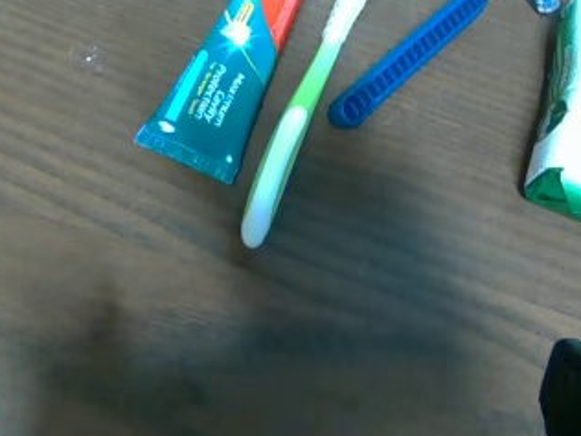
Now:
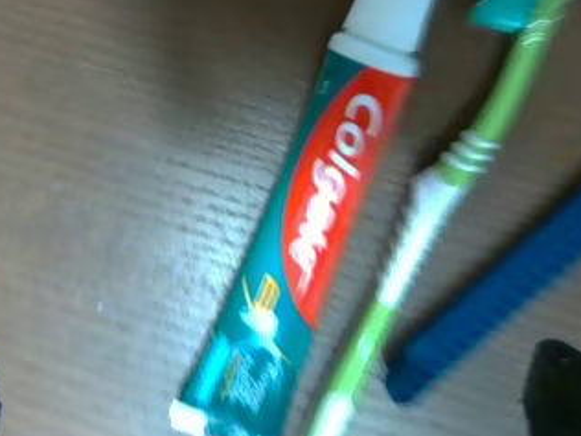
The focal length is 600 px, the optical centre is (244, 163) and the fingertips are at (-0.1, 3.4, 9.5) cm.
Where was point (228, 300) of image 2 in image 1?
[211, 28]
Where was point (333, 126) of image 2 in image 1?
out of view
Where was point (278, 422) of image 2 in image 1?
[239, 138]
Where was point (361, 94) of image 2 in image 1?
out of view
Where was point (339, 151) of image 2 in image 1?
out of view
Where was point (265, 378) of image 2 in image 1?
[233, 89]
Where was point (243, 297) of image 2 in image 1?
[224, 19]
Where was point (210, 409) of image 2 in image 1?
[179, 122]
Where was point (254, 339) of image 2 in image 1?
[229, 46]
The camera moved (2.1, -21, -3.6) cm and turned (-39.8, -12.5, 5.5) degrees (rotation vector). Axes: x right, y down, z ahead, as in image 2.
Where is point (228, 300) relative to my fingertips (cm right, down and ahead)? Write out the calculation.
Same point in image 1: (211, 28)
Lens distortion: small
With the camera's turn undone = (211, 28) rotated by (39.8, 12.5, -5.5) degrees = (319, -627)
Parallax in y = -627 - 300 = -927 px
Pixels from centre = -627 - 163 = -790 px
Depth = (focal length × move down - pixels from centre × move ahead) / parallax = (600 × (-21) - (-790) × (-3.6)) / (-927) = (-12600 - 2844) / (-927) = -15444 / (-927) = 16.7 cm
Right of the camera = (x - centre x) × depth / focal length = (228 - 244) × 16.7 / 600 = -0.4 cm
Down from the camera = (y - centre y) × depth / focal length = (300 - 163) × 16.7 / 600 = 3.8 cm
Offset = (right, down, depth) - fingertips = (-0.4, 3.8, 16.7) - (-0.1, 3.4, 9.5) = (-0.3, 0.4, 7.2) cm
Between the fingers? no
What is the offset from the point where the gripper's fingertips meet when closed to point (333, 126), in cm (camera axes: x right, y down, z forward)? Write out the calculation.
Same point in image 1: out of view, so can't triangulate
Estimated depth ≈ 14.2 cm
Right of the camera = (x - centre x) × depth / focal length = (333 - 244) × 14.2 / 600 = 2.1 cm
Down from the camera = (y - centre y) × depth / focal length = (126 - 163) × 14.2 / 600 = -0.9 cm
Offset = (right, down, depth) - fingertips = (2.1, -0.9, 14.2) - (-0.1, 3.4, 9.5) = (2.2, -4.3, 4.7) cm
Between the fingers? no
